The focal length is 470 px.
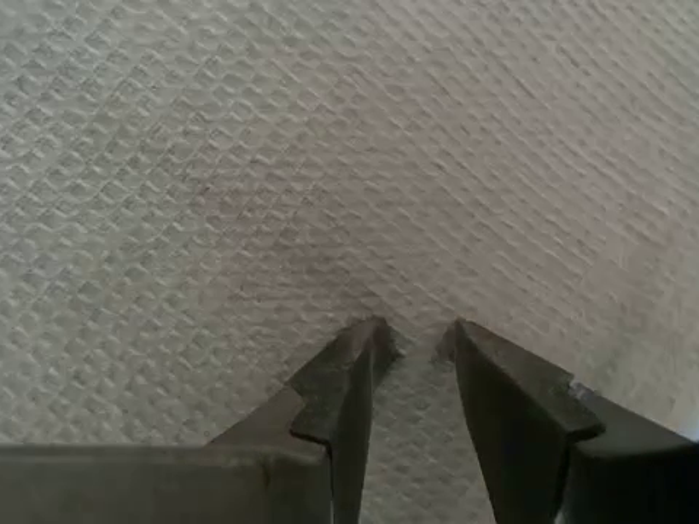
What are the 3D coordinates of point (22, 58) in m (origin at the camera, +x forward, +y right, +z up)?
(0.096, -0.065, 0.041)

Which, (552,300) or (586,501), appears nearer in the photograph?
(586,501)

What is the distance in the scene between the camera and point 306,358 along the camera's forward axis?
10.9 cm

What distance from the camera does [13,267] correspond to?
10.0 centimetres

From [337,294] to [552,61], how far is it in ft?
0.258

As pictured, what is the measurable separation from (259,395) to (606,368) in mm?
87

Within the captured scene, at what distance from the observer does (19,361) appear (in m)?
0.100

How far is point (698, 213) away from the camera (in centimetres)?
12.1

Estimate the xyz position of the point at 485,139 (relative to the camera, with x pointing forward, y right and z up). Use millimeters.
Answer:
(114, 33, 30)

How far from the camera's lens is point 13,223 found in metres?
0.100

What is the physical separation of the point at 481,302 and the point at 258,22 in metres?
0.081

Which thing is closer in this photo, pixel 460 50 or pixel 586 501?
pixel 586 501

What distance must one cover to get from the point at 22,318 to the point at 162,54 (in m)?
0.063

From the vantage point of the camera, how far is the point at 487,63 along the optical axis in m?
0.112

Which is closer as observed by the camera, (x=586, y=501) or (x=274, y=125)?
(x=586, y=501)

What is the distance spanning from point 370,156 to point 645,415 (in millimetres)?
99

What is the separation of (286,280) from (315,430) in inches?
2.04

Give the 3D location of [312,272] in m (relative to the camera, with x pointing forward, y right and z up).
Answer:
(0.109, -0.008, -0.003)

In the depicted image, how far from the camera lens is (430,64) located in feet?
0.359

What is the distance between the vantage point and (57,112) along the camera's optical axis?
0.322ft

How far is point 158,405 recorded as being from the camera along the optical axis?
104mm
